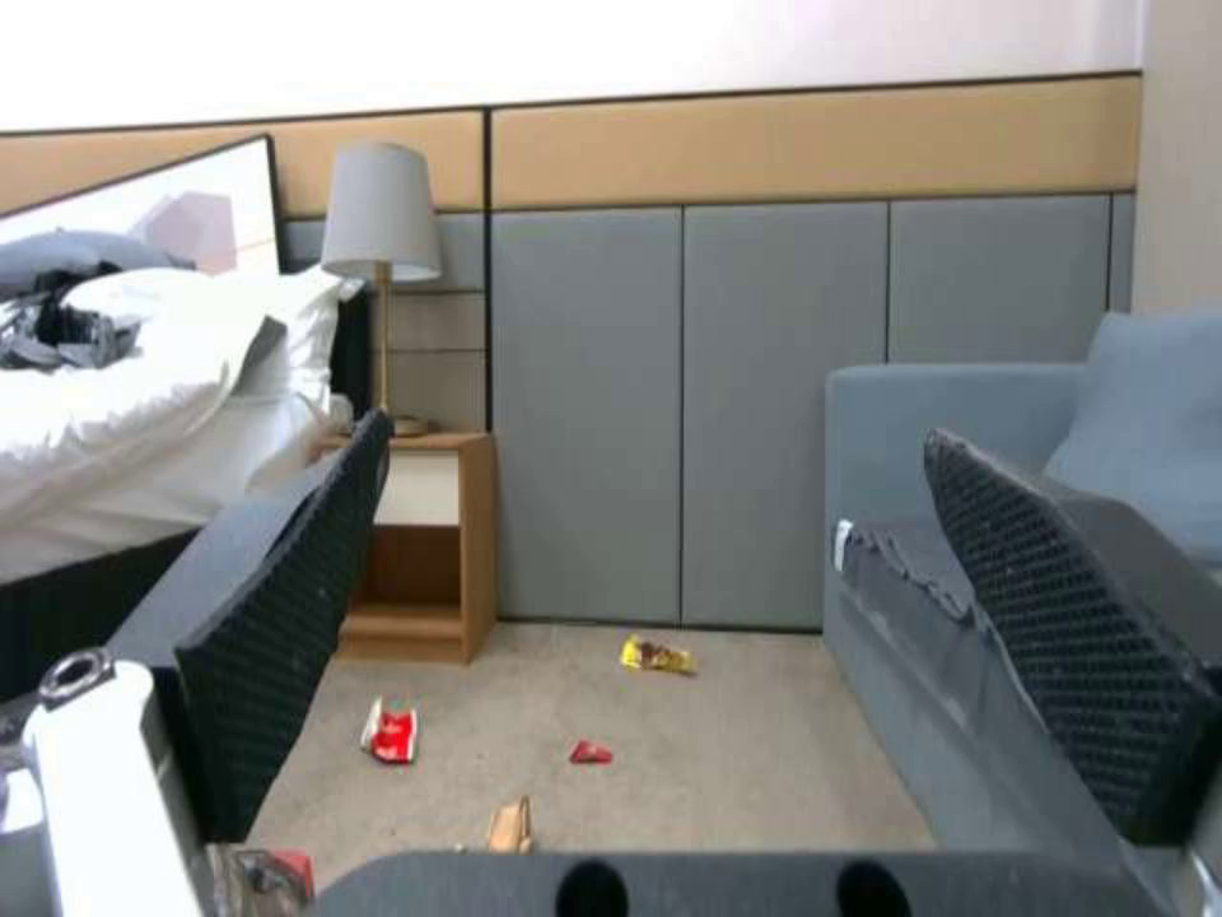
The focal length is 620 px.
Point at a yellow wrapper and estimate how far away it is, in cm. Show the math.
Pixel: (638, 653)
Endpoints: (623, 648), (695, 666)
Span in pixels = √((695 - 623)² + (666 - 648)²) = 74 px
Actual span ≈ 18.2 cm
Depth = focal length × actual span / span in pixels = 620 × 18.2 / 74 = 152.5 cm
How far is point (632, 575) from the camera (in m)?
1.727
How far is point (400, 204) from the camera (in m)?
1.507
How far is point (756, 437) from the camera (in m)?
1.655
